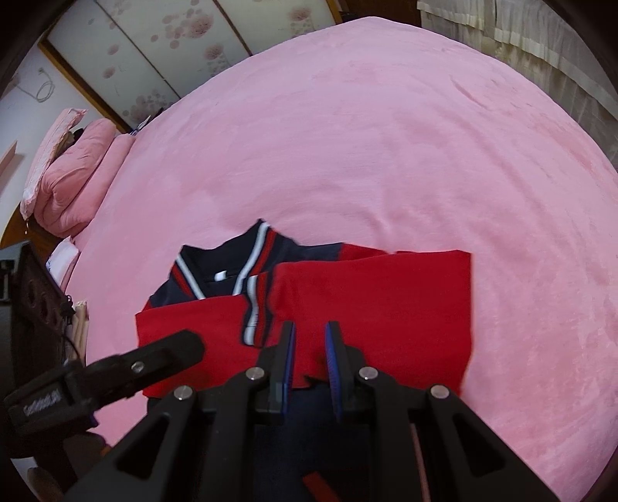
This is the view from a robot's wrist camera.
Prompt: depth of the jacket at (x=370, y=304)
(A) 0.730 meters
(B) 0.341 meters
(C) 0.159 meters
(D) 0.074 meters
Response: (C)

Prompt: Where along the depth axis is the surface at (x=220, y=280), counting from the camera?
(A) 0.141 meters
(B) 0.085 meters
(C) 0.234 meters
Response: (C)

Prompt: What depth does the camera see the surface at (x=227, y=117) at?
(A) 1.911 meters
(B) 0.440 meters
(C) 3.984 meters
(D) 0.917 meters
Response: (B)

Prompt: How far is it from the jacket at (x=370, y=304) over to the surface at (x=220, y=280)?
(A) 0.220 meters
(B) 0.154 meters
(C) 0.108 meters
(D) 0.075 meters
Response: (B)

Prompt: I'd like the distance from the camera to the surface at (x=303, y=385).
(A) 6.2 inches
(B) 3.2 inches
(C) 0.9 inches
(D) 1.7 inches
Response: (A)

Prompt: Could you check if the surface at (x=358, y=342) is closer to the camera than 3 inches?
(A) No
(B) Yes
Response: (A)

